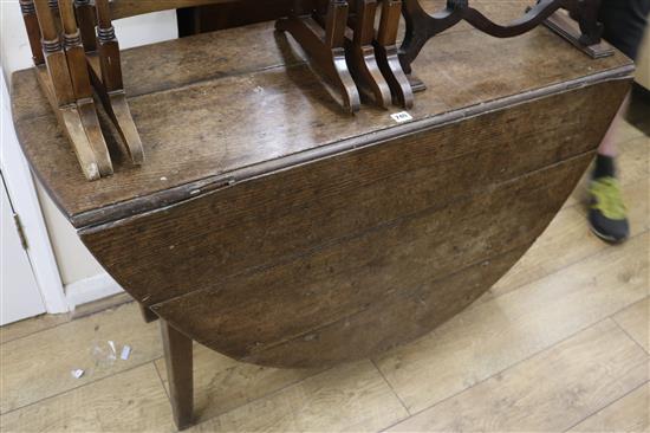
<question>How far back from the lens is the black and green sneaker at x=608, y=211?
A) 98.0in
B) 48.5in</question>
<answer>A</answer>
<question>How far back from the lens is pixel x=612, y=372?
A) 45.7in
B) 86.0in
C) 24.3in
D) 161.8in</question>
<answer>B</answer>
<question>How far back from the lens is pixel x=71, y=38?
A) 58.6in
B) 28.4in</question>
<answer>A</answer>
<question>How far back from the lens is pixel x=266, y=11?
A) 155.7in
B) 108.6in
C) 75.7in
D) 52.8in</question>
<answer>C</answer>
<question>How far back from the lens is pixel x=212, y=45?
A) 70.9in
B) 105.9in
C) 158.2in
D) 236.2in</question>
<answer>A</answer>
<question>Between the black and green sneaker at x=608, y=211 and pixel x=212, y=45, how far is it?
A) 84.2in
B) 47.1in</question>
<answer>B</answer>
